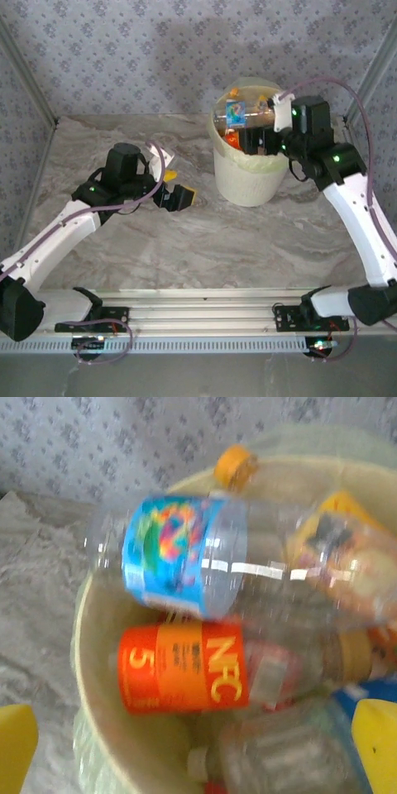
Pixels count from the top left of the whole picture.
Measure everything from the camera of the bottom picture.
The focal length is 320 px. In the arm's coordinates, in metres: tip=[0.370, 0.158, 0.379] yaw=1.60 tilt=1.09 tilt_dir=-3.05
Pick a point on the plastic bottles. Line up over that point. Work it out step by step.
Plastic bottles: at (274, 728)
Where the gripper would land: (218, 772)
Error right in the image ≈ 0.034 m
Error up in the image ≈ 0.022 m
Image right, in the arm's axes = (cos(yaw), sin(yaw)) = (cos(1.60), sin(1.60)) = (-0.029, 1.000)
Image up, in the arm's axes = (-sin(yaw), cos(yaw)) = (-1.000, -0.029)
Move = error right · image right + error up · image up = 0.034 · (-0.029, 1.000) + 0.022 · (-1.000, -0.029) = (-0.023, 0.033) m
Goal = tip + move = (0.370, 0.158) + (-0.023, 0.033) = (0.347, 0.191) m
Distance to move = √((-0.023)² + 0.033²) = 0.040 m
Lined up to begin with (within 0.02 m)? 0.040 ≥ 0.02, so no
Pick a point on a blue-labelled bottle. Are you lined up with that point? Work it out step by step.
Blue-labelled bottle: at (178, 558)
Where the gripper would land: (218, 772)
Error right in the image ≈ -0.010 m
Error up in the image ≈ 0.085 m
Image right, in the arm's axes = (cos(yaw), sin(yaw)) = (cos(1.60), sin(1.60)) = (-0.029, 1.000)
Image up, in the arm's axes = (-sin(yaw), cos(yaw)) = (-1.000, -0.029)
Move = error right · image right + error up · image up = -0.010 · (-0.029, 1.000) + 0.085 · (-1.000, -0.029) = (-0.085, -0.012) m
Goal = tip + move = (0.370, 0.158) + (-0.085, -0.012) = (0.285, 0.146) m
Distance to move = √((-0.085)² + (-0.012)²) = 0.086 m
Lined up (within 0.02 m)? 0.086 ≥ 0.02, so no
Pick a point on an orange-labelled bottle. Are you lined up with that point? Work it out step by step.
Orange-labelled bottle: at (183, 666)
Where the gripper would land: (218, 772)
Error right in the image ≈ -0.016 m
Error up in the image ≈ 0.051 m
Image right, in the arm's axes = (cos(yaw), sin(yaw)) = (cos(1.60), sin(1.60)) = (-0.029, 1.000)
Image up, in the arm's axes = (-sin(yaw), cos(yaw)) = (-1.000, -0.029)
Move = error right · image right + error up · image up = -0.016 · (-0.029, 1.000) + 0.051 · (-1.000, -0.029) = (-0.051, -0.017) m
Goal = tip + move = (0.370, 0.158) + (-0.051, -0.017) = (0.319, 0.141) m
Distance to move = √((-0.051)² + (-0.017)²) = 0.054 m
Lined up (within 0.02 m)? 0.054 ≥ 0.02, so no
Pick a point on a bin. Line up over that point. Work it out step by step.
Bin: at (91, 645)
Where the gripper would land: (218, 772)
Error right in the image ≈ -0.069 m
Error up in the image ≈ 0.065 m
Image right, in the arm's axes = (cos(yaw), sin(yaw)) = (cos(1.60), sin(1.60)) = (-0.029, 1.000)
Image up, in the arm's axes = (-sin(yaw), cos(yaw)) = (-1.000, -0.029)
Move = error right · image right + error up · image up = -0.069 · (-0.029, 1.000) + 0.065 · (-1.000, -0.029) = (-0.063, -0.071) m
Goal = tip + move = (0.370, 0.158) + (-0.063, -0.071) = (0.307, 0.087) m
Distance to move = √((-0.063)² + (-0.071)²) = 0.095 m
Lined up to begin with (within 0.02 m)? 0.095 ≥ 0.02, so no
